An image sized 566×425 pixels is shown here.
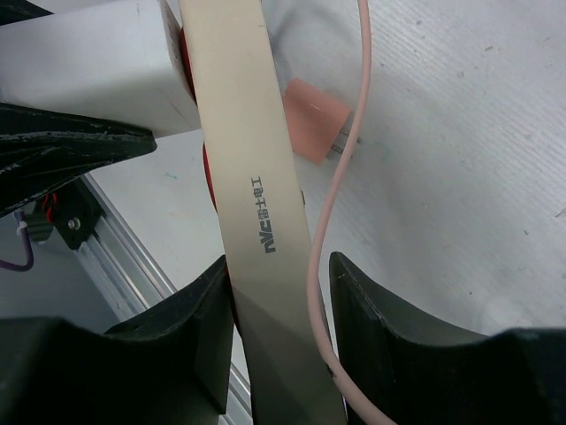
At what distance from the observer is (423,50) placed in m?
0.21

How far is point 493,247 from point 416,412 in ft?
0.60

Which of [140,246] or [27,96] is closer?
[27,96]

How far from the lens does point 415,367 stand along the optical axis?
0.05 m

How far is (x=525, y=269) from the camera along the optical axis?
0.20 m

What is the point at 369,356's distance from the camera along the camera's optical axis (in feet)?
0.24

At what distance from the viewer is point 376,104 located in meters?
0.23

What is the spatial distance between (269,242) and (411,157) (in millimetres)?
149

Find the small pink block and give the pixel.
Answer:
[314,119]

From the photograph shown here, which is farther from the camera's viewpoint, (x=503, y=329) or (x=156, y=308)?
(x=156, y=308)

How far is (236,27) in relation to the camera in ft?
0.37

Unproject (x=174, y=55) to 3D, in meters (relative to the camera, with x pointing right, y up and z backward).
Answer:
(-0.037, 0.052, -0.110)

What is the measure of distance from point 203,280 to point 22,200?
8.8 centimetres

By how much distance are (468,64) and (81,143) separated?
0.20 meters

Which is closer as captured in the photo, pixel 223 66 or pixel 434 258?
pixel 223 66

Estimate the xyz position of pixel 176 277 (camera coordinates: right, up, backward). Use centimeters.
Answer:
(-11.1, -5.8, -34.0)

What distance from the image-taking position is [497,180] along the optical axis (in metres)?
0.20

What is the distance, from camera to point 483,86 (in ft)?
0.65
